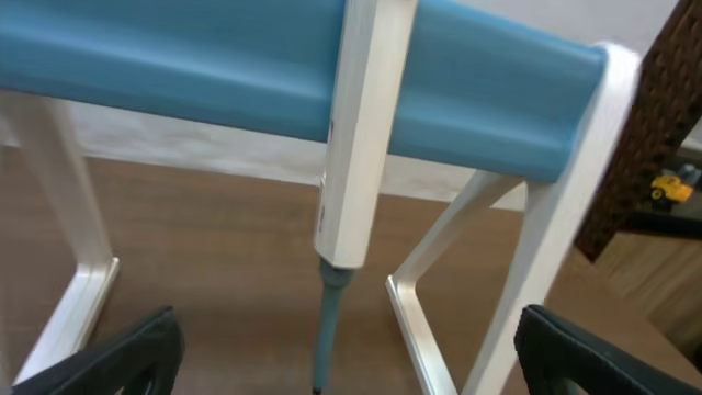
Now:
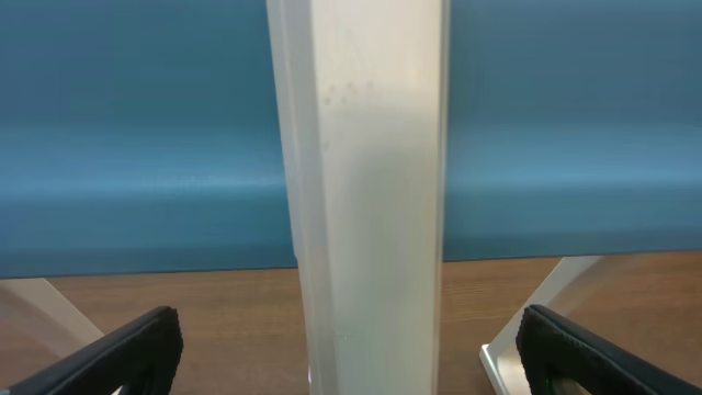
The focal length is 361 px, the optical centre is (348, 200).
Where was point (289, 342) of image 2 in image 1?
[240, 260]
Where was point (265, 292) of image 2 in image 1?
[220, 221]
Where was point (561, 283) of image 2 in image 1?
[447, 216]
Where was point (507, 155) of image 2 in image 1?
[427, 108]
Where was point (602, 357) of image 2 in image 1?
on the gripper
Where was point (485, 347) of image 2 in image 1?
[390, 277]
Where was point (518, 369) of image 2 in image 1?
[411, 292]
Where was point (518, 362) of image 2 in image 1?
[412, 287]
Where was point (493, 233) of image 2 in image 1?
[414, 146]
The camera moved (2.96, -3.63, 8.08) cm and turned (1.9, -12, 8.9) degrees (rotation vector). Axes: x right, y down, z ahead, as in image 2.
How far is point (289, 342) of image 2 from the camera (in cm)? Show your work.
In image 1: (240, 260)
Lens distortion: small
With the camera's turn undone = (240, 260) rotated by (-1.9, 12, -8.9) degrees = (329, 280)
Disparity in y = 280 - 342 = -62 px
Pixels from centre = 280 - 200 = 80 px
Depth = (focal length * move down - pixels from centre * move ahead) / disparity = (361 * (-3.63) - 80 * 8.08) / (-62) = (-1310.43 - 646.4) / (-62) = -1956.83 / (-62) = 31.6 cm
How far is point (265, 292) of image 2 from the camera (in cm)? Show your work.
In image 1: (220, 221)
Lens distortion: small
With the camera's turn undone = (220, 221) rotated by (-1.9, 12, -8.9) degrees = (305, 245)
Disparity in y = 245 - 292 = -47 px
Pixels from centre = 245 - 200 = 45 px
Depth = (focal length * move down - pixels from centre * move ahead) / disparity = (361 * (-3.63) - 45 * 8.08) / (-47) = (-1310.43 - 363.6) / (-47) = -1674.03 / (-47) = 35.6 cm
